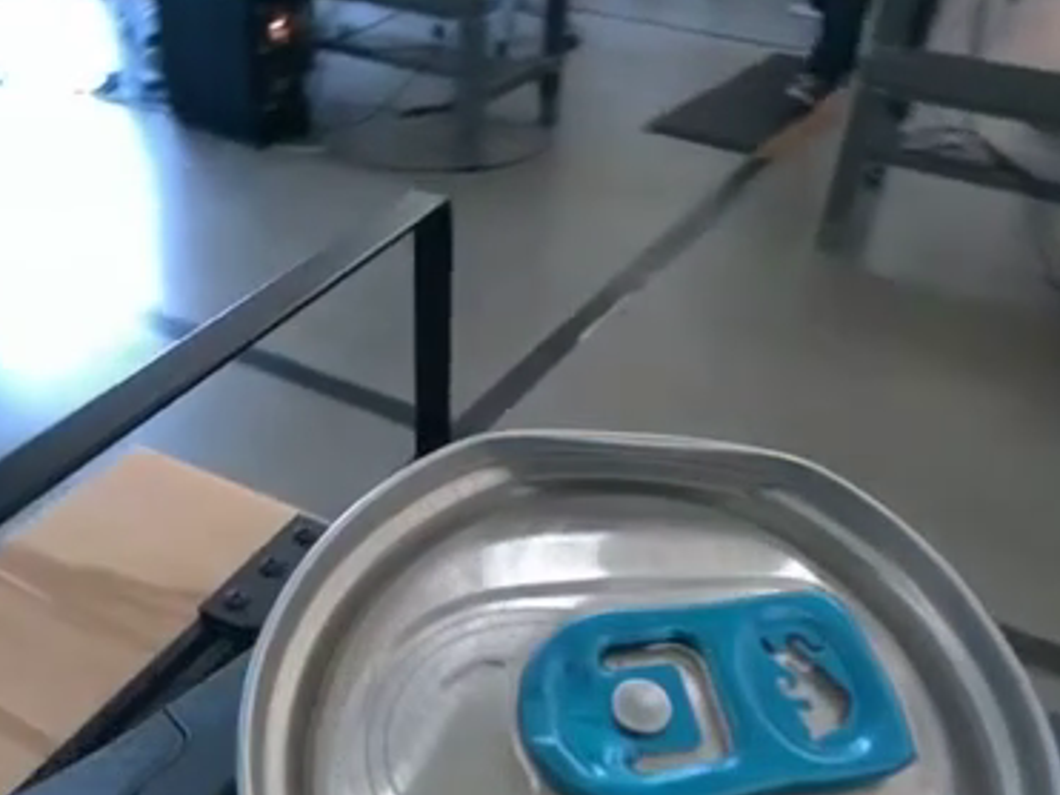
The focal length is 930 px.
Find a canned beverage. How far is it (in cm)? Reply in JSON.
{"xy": [650, 747], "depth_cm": 6.8}
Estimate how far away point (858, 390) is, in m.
2.110
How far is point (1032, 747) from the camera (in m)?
0.068
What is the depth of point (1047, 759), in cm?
6.6
